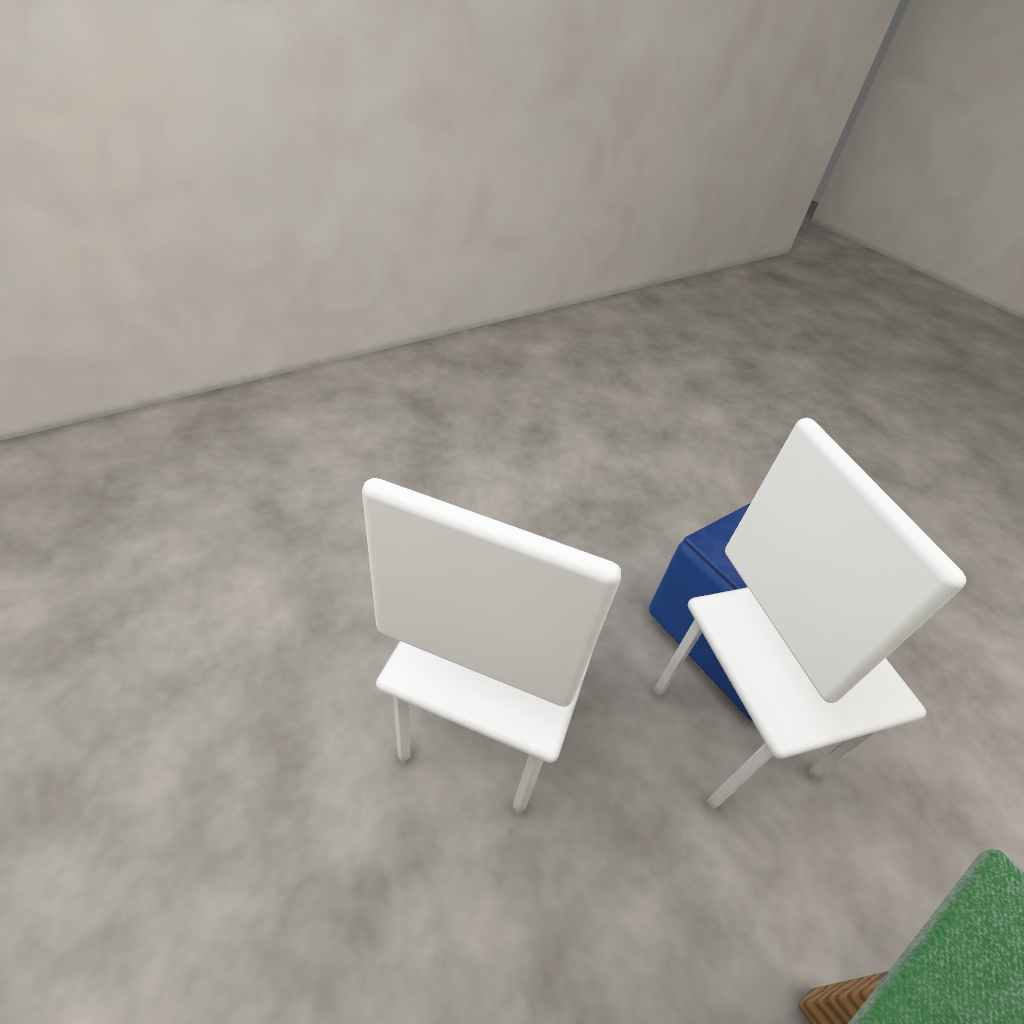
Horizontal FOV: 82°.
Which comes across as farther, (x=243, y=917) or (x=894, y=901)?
(x=894, y=901)

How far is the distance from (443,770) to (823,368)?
10.543 ft

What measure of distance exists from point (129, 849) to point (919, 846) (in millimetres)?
2157

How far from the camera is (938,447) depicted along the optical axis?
10.218 feet

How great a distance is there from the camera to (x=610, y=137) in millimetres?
3136

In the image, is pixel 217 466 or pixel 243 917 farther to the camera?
pixel 217 466

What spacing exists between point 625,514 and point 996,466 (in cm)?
210.1

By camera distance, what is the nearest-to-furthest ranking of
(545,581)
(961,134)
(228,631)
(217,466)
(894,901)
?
(545,581) → (894,901) → (228,631) → (217,466) → (961,134)

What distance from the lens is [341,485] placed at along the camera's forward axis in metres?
2.46

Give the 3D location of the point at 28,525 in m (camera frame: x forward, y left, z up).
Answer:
(2.149, 1.757, -0.049)

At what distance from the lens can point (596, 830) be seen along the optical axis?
64.72 inches

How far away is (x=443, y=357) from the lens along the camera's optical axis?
320.2 cm

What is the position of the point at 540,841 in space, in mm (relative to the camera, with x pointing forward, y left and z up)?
(1610, -78, -897)

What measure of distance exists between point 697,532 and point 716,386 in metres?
1.69

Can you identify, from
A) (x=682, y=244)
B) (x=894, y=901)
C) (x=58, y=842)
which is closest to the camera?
(x=58, y=842)

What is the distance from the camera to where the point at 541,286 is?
11.614 feet

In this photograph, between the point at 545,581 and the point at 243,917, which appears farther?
the point at 243,917

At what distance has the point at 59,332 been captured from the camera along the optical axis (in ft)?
7.53

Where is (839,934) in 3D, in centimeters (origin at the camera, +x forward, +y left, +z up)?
(153.4, -84.9, -109.6)

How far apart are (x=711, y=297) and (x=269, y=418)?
302.5cm

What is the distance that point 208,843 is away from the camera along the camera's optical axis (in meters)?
1.52

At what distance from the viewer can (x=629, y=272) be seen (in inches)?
153.30

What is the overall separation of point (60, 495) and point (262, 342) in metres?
1.06
